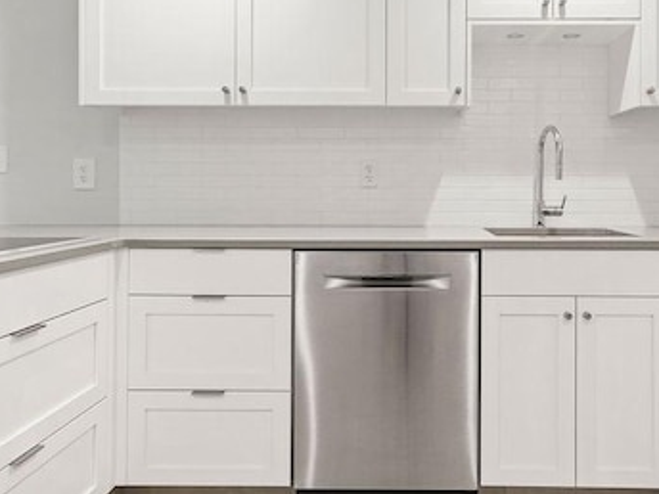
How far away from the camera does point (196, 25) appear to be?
8.77 ft

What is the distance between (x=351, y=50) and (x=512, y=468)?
1.56 m

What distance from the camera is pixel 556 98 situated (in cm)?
284

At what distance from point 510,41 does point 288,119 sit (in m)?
0.96

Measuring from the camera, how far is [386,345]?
7.65 feet

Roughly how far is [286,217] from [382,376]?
3.01 ft

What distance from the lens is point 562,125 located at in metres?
2.84

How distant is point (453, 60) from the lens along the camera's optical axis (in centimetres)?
258

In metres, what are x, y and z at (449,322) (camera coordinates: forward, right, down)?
(2.31, 0.39, 0.24)

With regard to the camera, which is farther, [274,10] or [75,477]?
[274,10]

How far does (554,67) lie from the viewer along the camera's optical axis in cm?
283

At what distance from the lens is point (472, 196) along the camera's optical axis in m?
2.91

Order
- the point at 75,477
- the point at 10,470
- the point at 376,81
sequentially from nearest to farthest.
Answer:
the point at 10,470 → the point at 75,477 → the point at 376,81

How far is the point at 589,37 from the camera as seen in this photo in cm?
268

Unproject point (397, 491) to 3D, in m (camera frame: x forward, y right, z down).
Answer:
(2.41, 0.23, 0.80)

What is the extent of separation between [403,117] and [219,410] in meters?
1.34

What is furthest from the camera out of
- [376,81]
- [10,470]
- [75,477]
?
[376,81]

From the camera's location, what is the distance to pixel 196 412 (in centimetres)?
243

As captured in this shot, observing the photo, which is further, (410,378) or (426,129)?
(426,129)

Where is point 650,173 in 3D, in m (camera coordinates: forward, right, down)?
(2.82, 1.32, -0.30)

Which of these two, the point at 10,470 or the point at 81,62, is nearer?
the point at 10,470

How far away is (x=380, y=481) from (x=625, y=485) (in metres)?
0.80

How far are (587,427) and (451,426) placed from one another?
44cm
